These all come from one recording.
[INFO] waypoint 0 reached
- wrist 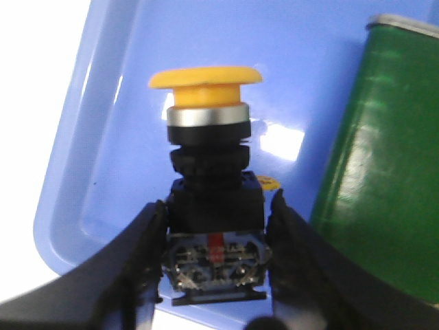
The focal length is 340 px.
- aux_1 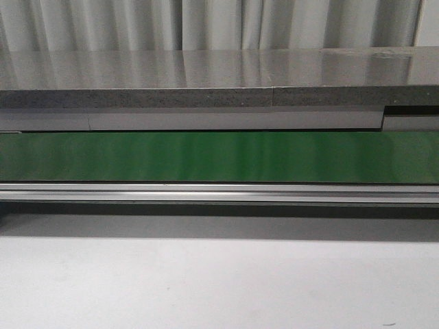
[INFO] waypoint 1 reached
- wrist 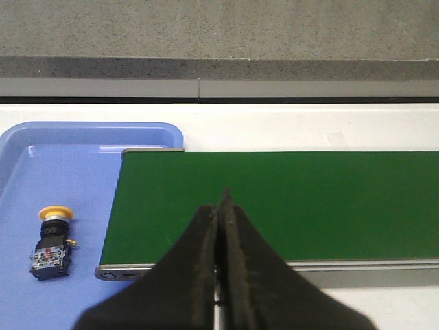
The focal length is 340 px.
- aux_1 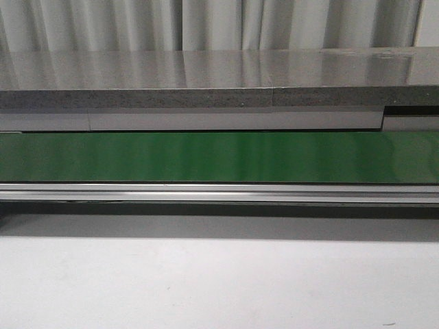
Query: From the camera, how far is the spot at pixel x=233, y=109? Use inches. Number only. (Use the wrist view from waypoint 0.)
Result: 4.4
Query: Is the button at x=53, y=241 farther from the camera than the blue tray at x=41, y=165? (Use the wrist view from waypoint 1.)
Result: No
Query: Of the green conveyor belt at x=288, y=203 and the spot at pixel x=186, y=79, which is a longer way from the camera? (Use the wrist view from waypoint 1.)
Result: spot at pixel x=186, y=79
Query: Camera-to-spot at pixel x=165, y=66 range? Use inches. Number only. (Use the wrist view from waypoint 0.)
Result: 10.7
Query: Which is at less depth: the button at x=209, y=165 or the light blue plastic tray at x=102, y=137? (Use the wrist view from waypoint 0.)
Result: button
